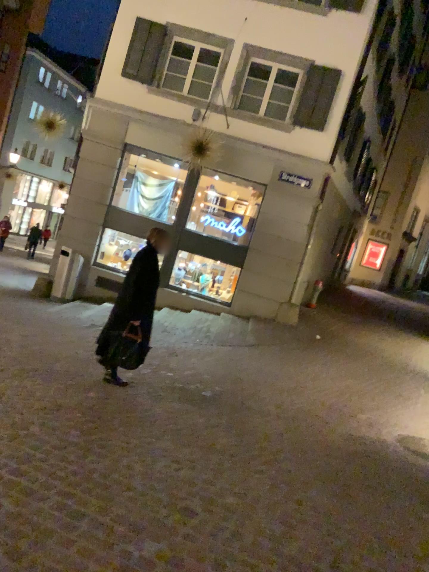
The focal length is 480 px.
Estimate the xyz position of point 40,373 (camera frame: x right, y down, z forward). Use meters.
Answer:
(-1.57, 0.84, 4.30)

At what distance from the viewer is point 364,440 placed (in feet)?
14.7

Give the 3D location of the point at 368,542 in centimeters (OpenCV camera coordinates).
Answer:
(88, 149, 271)

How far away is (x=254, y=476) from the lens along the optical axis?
3189mm

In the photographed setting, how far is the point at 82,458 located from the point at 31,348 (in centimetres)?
234

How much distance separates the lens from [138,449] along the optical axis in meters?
3.19

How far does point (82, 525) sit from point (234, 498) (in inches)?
37.6

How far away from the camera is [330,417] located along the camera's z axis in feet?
16.1

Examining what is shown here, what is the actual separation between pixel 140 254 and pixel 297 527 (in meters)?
2.62

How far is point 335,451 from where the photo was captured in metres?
4.00

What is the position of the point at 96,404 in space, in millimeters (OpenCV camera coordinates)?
(-951, 1007, 3852)

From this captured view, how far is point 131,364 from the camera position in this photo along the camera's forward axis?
14.9 ft

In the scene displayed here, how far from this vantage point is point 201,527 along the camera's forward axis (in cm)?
244

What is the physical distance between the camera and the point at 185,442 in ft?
11.5

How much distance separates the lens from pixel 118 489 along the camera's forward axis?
262 cm
